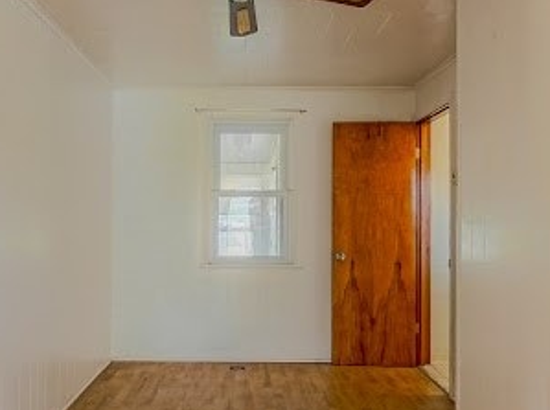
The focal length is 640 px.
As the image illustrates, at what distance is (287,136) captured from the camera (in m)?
5.78

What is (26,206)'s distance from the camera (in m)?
3.51

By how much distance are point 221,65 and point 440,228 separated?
95.9 inches

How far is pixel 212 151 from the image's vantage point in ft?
19.0

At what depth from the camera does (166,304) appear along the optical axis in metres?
5.73

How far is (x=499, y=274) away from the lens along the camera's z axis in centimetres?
270

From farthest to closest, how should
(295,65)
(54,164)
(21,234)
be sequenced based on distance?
(295,65) > (54,164) > (21,234)

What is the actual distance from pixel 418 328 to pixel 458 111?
9.21 ft

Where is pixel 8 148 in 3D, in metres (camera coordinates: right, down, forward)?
(-1.33, -0.28, 3.21)

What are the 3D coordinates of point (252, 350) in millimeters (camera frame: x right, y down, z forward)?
(-197, 1311, 5716)

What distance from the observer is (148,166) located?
5.76 m

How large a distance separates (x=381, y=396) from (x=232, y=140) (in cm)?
262

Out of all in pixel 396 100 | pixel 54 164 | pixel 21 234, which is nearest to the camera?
pixel 21 234

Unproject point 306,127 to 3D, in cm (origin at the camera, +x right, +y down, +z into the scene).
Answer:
(28, -70, 577)

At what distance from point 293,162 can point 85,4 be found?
2608mm

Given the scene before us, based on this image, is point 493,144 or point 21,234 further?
point 21,234

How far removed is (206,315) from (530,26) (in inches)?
159

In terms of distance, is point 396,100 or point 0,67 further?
point 396,100

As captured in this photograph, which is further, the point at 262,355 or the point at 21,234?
the point at 262,355

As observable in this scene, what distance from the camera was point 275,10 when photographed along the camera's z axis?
141 inches

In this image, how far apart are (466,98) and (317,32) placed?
1236 millimetres

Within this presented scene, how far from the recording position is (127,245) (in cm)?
576

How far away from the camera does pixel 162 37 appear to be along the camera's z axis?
419 centimetres
